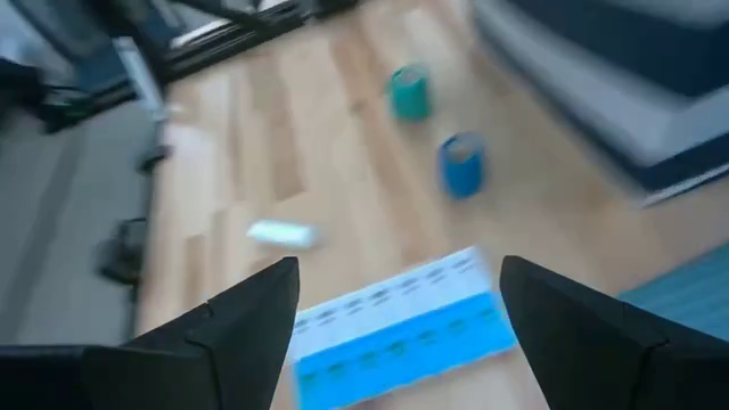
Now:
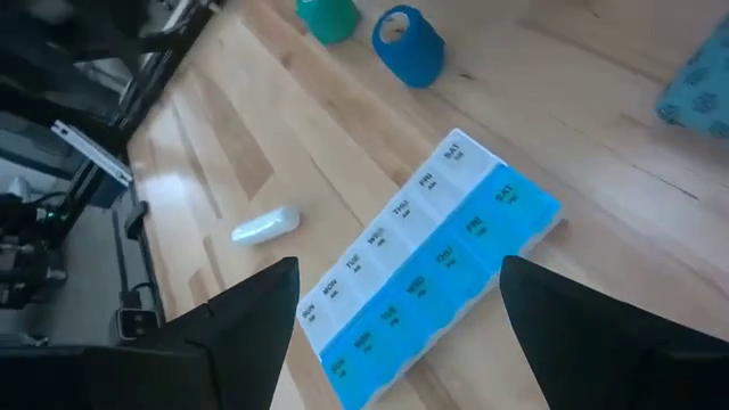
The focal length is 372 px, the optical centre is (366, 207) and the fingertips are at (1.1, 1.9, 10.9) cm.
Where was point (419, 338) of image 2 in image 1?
[381, 385]
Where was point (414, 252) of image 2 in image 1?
[402, 321]
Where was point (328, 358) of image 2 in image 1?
[301, 367]
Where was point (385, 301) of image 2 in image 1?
[365, 346]
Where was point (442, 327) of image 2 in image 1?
[403, 383]
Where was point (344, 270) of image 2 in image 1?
[341, 307]
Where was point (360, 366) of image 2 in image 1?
[326, 385]
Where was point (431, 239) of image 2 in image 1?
[420, 318]
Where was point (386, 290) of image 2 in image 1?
[369, 339]
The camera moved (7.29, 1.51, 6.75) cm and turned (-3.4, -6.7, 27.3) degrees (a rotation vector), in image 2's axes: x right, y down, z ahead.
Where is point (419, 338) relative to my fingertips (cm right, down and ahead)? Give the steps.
Same point in image 1: (381, 385)
Lens distortion: small
Without the rotation = (381, 385) rotated by (3.4, 6.7, -27.3) degrees = (498, 327)
Parallax in x = 498 - 419 = 79 px
Pixels from centre = 498 - 366 = 132 px
Depth = (focal length * move right - pixels from centre * move ahead) / parallax = (372 * 7.29 - 132 * 6.75) / 79 = (2711.88 - 891) / 79 = 1820.88 / 79 = 23.0 cm
Right of the camera = (x - centre x) * depth / focal length = (419 - 366) * 23.0 / 372 = 3.3 cm
Down from the camera = (y - centre y) * depth / focal length = (338 - 207) * 23.0 / 372 = 8.1 cm
Offset = (right, down, depth) - fingertips = (3.3, 8.1, 23.0) - (1.1, 1.9, 10.9) = (2.2, 6.2, 12.1) cm
Between the fingers? no
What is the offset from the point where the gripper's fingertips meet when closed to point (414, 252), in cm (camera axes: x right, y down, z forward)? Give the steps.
Same point in image 1: (402, 321)
Lens distortion: small
Without the rotation = (402, 321) rotated by (3.4, 6.7, -27.3) degrees = (488, 261)
Parallax in x = 488 - 414 = 74 px
Pixels from centre = 488 - 366 = 122 px
Depth = (focal length * move right - pixels from centre * move ahead) / parallax = (372 * 7.29 - 122 * 6.75) / 74 = (2711.88 - 823.5) / 74 = 1888.38 / 74 = 25.5 cm
Right of the camera = (x - centre x) * depth / focal length = (414 - 366) * 25.5 / 372 = 3.3 cm
Down from the camera = (y - centre y) * depth / focal length = (252 - 207) * 25.5 / 372 = 3.1 cm
Offset = (right, down, depth) - fingertips = (3.3, 3.1, 25.5) - (1.1, 1.9, 10.9) = (2.2, 1.2, 14.6) cm
Between the fingers? no
